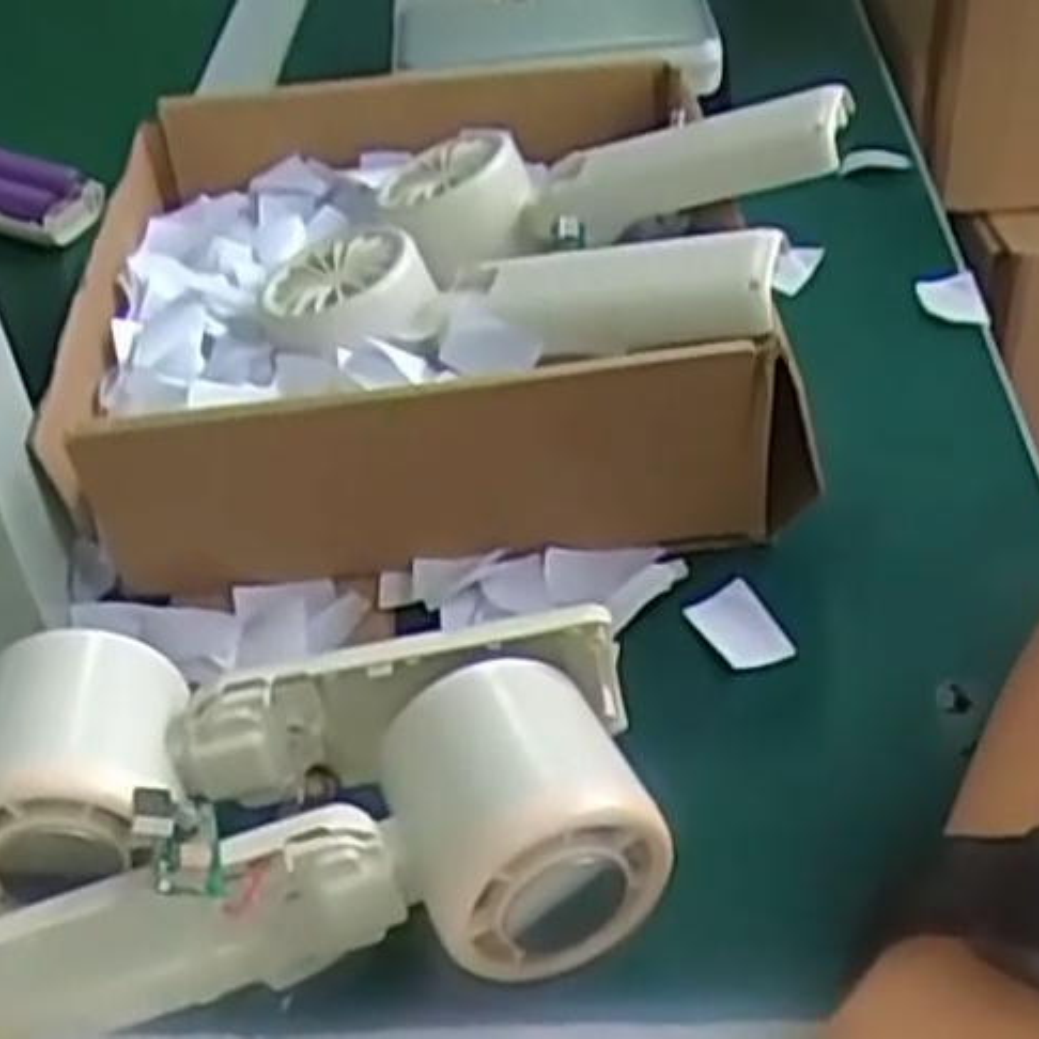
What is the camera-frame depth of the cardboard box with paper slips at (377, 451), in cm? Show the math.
Edge pixels: (31, 432), (794, 355)
Actual size across the view ~ 26.2 cm
Size in the image = sqrt((794 - 31)**2 + (432 - 355)**2) = 767 px
Focal length ~ 1470 px
Depth = focal length * actual size / size in the image = 1470 * 26.2 / 767 = 50.2 cm
